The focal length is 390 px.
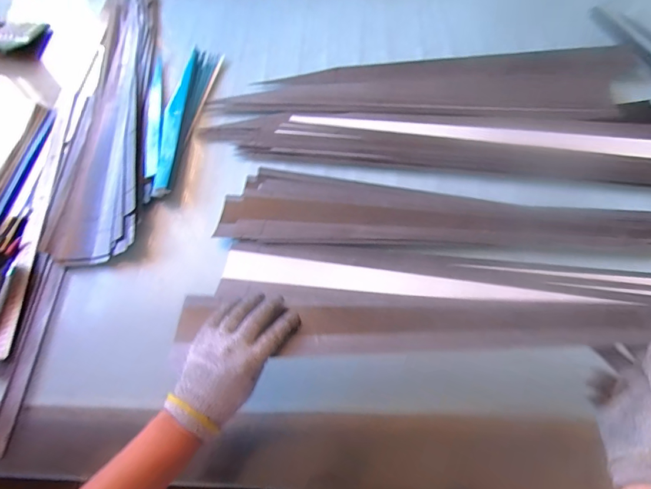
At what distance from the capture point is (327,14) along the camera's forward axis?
1.007m

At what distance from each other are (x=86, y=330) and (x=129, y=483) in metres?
0.347

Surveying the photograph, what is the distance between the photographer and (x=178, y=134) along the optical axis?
778mm

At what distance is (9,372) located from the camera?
0.586m

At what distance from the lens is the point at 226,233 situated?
66.9cm

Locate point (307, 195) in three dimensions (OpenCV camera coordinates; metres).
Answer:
(-0.032, -0.087, 0.685)

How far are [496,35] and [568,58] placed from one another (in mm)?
183

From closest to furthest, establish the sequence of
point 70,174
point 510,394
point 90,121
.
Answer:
1. point 510,394
2. point 70,174
3. point 90,121

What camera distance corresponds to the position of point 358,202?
67.4cm

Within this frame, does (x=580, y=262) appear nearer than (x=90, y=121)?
Yes

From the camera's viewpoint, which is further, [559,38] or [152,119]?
[559,38]

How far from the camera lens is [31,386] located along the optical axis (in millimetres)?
579

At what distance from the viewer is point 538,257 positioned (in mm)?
614

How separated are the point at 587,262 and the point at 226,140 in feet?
2.237

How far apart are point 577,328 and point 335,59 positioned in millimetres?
774

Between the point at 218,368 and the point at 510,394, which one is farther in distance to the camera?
the point at 510,394

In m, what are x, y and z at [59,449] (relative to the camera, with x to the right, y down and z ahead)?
(-0.381, 0.294, 0.554)

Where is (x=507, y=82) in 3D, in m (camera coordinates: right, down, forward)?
(0.397, -0.352, 0.841)

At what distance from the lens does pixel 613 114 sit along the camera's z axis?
749mm

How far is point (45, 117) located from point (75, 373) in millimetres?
613

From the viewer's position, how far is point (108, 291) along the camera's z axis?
2.125ft

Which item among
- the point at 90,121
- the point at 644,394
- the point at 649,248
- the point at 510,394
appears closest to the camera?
the point at 644,394

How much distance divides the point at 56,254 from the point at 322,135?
0.528 m
